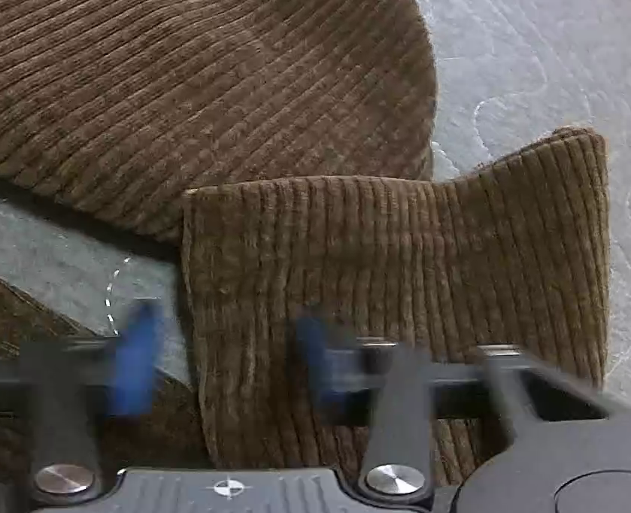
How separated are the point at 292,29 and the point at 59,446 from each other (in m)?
0.20

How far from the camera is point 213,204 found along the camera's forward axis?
0.534ft

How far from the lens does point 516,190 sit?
0.646 ft

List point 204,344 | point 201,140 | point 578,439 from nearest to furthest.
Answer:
point 578,439 < point 204,344 < point 201,140

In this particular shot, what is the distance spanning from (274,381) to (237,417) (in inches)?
0.58

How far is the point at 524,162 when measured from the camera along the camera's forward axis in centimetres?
19.8

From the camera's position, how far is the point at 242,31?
0.702 ft

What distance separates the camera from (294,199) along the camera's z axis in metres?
0.16

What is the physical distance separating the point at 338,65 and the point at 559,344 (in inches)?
5.60

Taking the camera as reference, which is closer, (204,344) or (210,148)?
(204,344)

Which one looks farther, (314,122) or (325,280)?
(314,122)

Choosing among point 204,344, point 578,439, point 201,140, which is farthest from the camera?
point 201,140

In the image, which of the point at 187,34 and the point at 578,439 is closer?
the point at 578,439

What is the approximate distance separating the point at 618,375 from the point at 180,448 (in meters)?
0.28

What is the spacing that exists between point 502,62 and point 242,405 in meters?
0.31

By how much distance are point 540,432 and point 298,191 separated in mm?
106

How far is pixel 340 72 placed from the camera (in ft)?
0.75

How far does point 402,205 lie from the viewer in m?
0.18

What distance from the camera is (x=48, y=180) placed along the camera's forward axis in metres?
0.17

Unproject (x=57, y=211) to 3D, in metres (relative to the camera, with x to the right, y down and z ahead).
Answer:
(-0.087, -0.014, 0.177)

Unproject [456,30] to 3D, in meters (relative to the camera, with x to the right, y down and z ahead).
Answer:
(0.096, -0.145, 0.344)

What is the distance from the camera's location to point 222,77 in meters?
0.20

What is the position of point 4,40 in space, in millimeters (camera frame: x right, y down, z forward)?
(-104, -72, 161)
